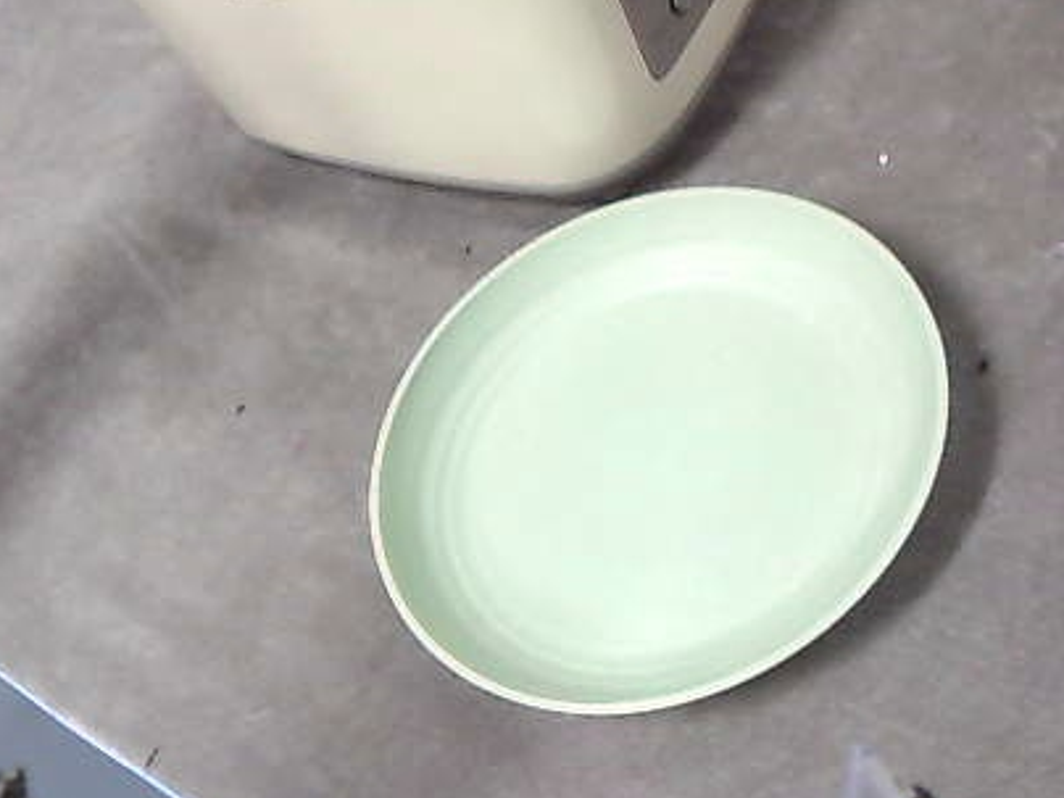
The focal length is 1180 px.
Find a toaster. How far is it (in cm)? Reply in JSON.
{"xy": [543, 69], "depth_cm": 40.8}
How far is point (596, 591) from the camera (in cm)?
40.3
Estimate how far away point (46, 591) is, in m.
0.521
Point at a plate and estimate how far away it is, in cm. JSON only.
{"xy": [659, 446], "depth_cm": 41.3}
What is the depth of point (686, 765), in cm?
36.7
